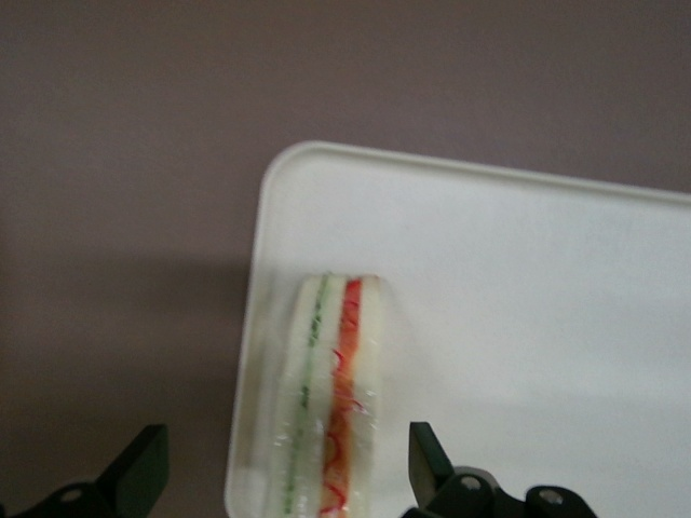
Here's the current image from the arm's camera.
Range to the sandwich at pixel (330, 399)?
8.5 inches

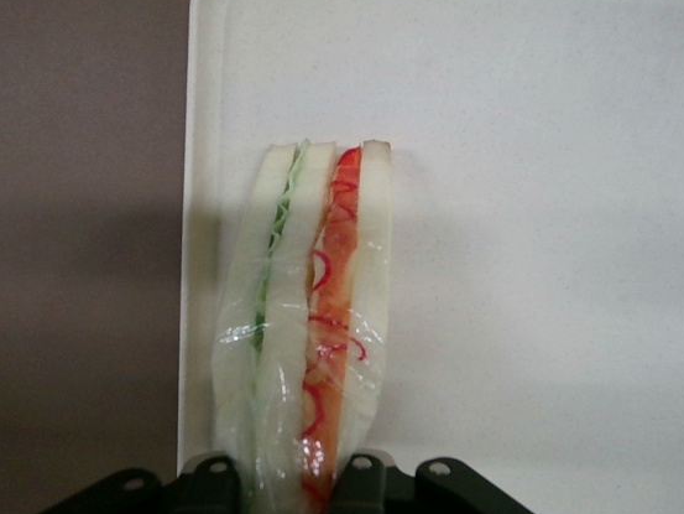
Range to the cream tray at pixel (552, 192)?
8.0 inches

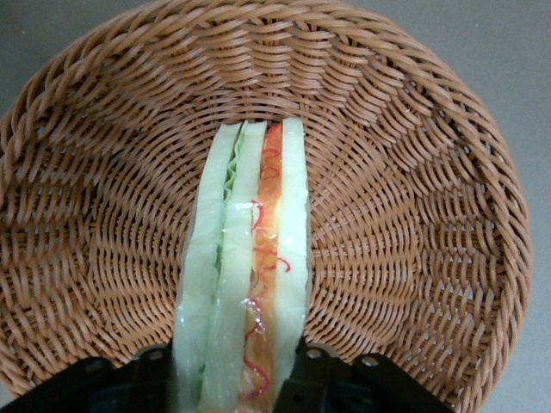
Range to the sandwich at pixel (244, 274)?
4.8 inches

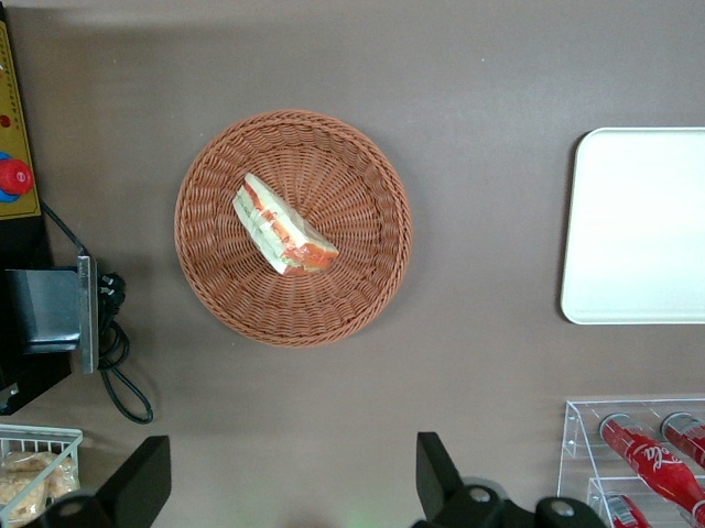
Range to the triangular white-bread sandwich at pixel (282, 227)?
18.4 inches

